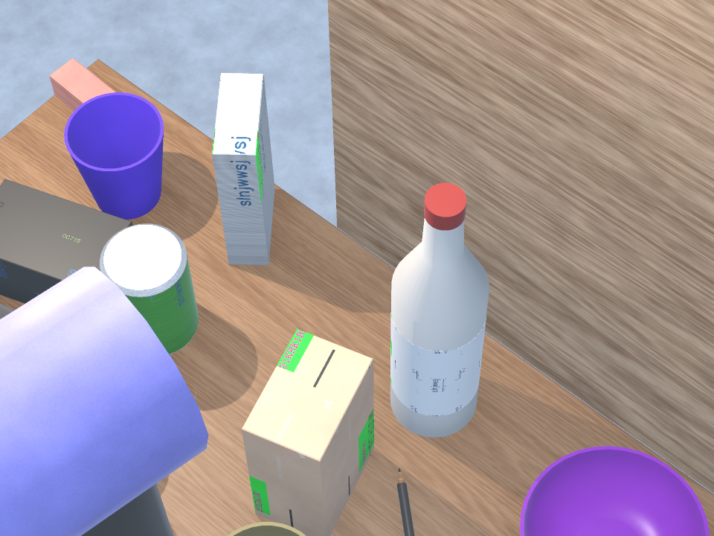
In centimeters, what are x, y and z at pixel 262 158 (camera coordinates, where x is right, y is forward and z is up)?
(-8.2, 135.9, 9.6)

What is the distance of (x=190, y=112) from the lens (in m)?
2.45

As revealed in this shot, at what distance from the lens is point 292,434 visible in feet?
3.85

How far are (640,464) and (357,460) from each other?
235 millimetres

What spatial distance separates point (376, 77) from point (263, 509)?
0.81 meters

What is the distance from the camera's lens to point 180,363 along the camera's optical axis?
138.9 centimetres

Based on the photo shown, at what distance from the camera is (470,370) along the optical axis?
1268 mm

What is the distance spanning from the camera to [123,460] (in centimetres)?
72.3

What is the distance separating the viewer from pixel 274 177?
2.38 meters

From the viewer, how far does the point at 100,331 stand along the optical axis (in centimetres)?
72.3

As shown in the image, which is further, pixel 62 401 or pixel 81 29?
pixel 81 29

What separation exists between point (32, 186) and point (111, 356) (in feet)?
2.66

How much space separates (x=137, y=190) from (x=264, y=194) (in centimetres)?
12.8

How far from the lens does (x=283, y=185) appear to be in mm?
2372

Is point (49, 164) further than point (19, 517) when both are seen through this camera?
Yes

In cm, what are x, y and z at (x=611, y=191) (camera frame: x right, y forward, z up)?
(29.0, 177.4, 8.7)
